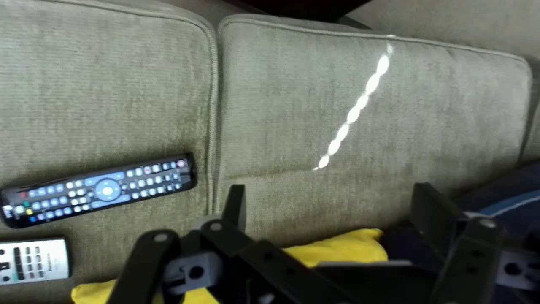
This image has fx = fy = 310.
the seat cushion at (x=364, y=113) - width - 0.303 meters
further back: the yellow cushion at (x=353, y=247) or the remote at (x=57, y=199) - The yellow cushion
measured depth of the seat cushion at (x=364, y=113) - 0.470 meters
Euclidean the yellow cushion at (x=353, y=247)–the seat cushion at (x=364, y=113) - 0.198 meters
